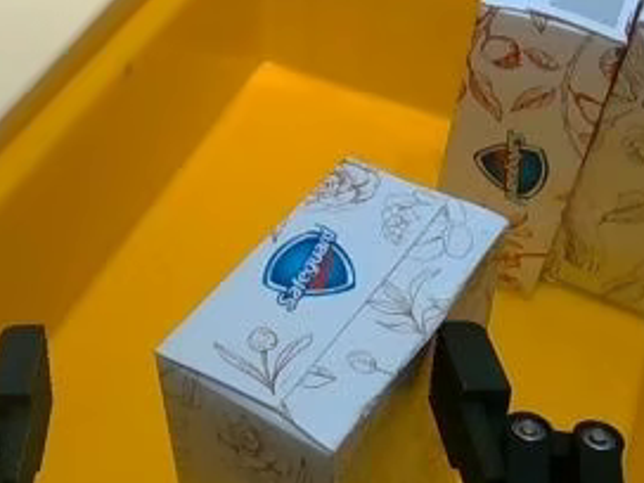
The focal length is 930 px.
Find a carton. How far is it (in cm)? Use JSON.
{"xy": [294, 380], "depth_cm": 14.9}
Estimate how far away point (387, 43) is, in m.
0.333
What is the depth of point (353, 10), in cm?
33.1
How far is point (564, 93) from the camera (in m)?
0.230
